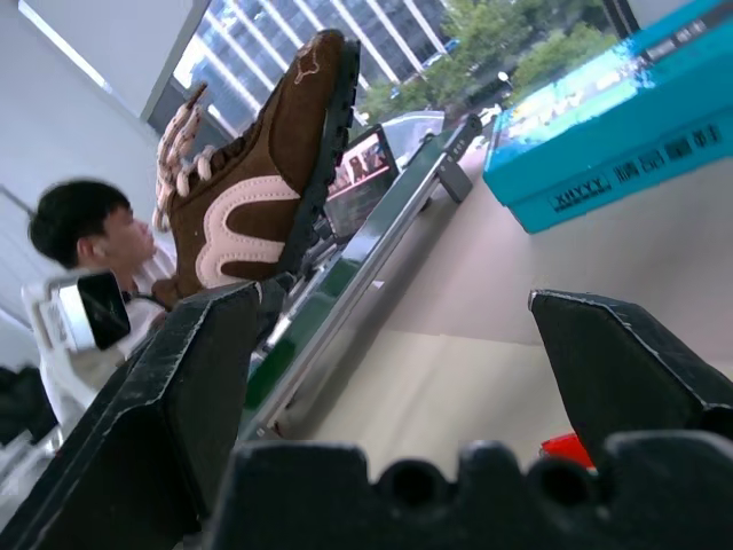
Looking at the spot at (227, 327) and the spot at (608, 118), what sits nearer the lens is the spot at (227, 327).
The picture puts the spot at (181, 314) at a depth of 0.072 m.
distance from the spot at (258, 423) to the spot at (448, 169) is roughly 0.420 m
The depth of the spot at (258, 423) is 0.461 m.
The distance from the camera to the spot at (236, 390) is 0.086 m.
